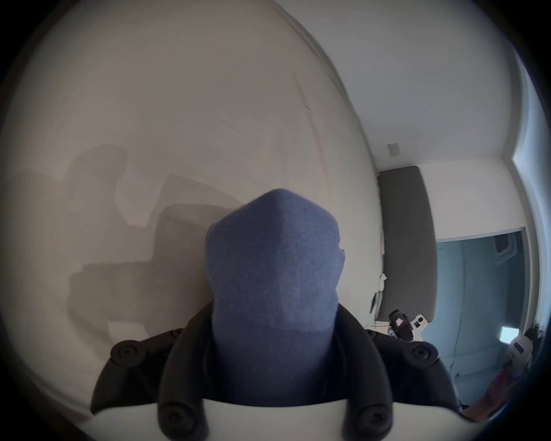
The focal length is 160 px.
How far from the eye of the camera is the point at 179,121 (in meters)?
0.081

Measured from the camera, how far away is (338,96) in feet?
1.649

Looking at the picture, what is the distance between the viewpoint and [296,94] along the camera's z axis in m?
0.210

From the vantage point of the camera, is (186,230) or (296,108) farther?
(296,108)

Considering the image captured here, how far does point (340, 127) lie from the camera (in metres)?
0.400

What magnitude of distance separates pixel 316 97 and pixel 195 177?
0.340m

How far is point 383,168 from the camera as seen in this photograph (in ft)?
4.800

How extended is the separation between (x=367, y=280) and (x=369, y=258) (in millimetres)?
85

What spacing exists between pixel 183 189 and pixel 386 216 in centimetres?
164.3

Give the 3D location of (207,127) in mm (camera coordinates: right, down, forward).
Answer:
(-49, -67, 98)

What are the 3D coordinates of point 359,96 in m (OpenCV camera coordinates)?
(0.622, -0.937, 0.878)

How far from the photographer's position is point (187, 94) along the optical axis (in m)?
0.082

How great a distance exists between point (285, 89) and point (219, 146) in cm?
16.9

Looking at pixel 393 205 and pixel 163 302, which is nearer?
pixel 163 302

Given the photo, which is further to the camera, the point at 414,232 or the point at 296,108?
the point at 414,232

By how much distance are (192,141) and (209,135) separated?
1.5 cm

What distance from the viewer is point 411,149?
110.3 centimetres

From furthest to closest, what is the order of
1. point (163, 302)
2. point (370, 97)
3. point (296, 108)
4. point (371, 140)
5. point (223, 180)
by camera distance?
1. point (371, 140)
2. point (370, 97)
3. point (296, 108)
4. point (223, 180)
5. point (163, 302)

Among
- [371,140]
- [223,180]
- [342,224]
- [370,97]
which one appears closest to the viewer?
[223,180]

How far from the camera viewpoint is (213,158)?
0.103 metres

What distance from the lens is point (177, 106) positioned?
78 millimetres

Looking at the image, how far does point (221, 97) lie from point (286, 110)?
105 millimetres

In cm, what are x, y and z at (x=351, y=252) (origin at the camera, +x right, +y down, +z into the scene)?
(17.4, 7.2, 34.3)
